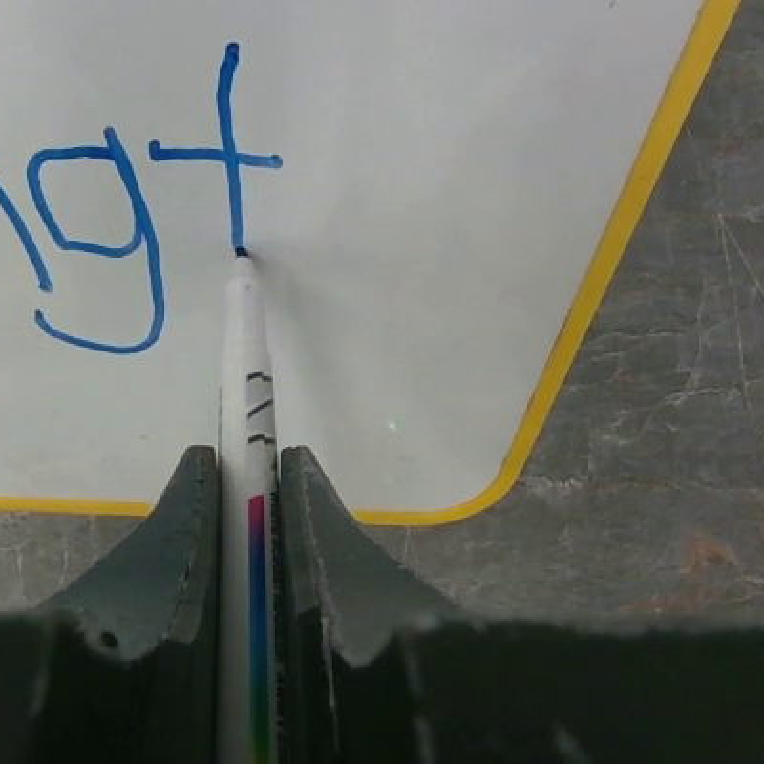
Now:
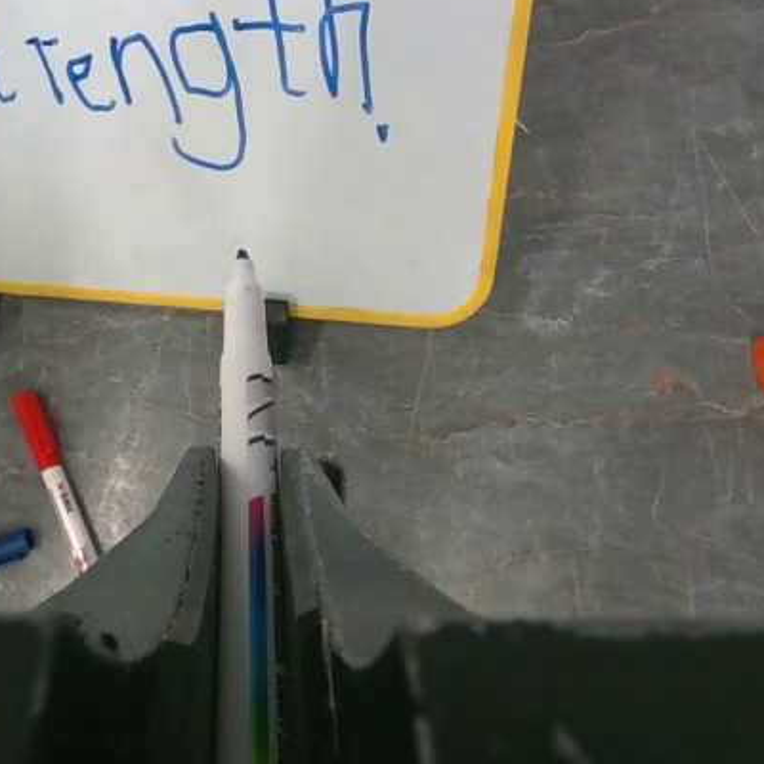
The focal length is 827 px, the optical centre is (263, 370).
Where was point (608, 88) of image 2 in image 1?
hidden
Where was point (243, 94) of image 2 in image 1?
[163, 253]
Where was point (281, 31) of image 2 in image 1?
[238, 164]
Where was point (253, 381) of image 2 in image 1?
moved
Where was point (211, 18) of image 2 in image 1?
[107, 138]
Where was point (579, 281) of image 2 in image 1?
[594, 427]
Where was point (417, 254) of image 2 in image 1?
[420, 453]
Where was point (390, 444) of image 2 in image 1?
hidden
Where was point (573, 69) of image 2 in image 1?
hidden
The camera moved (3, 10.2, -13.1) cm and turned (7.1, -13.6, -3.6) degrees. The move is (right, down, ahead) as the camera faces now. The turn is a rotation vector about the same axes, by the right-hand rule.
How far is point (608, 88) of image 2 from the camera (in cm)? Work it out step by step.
In image 1: hidden, so can't triangulate
Depth by eye ≈ 39.1 cm
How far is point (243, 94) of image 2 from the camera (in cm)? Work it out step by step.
In image 1: (163, 253)
Lens distortion: small
Without the rotation = (163, 253) rotated by (-7.1, 13.6, 3.6) degrees = (365, 357)
Shift in y = 357 - 94 = 263 px
Pixels from centre = 357 - 370 = -13 px
Depth = (focal length * move down - pixels from centre * move ahead) / shift = (827 * 10.2 - (-13) * (-13.1)) / 263 = (8435.4 - 170.3) / 263 = 8265.1 / 263 = 31.4 cm
